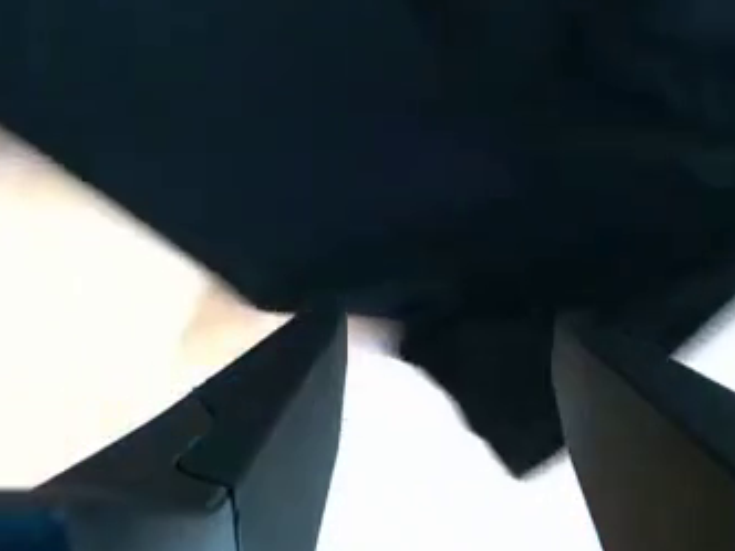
Input: how far ahead along the gripper direction is the black cloth near <483, 78>
[centimetres]
Output: roughly 8.0cm
Input: The black cloth near <483, 78> is to the right of the end effector, true?
Output: yes
Input: Using the camera on the wrist, should the hand be nudged up or down to point right at the black cloth near <483, 78>?
Output: up
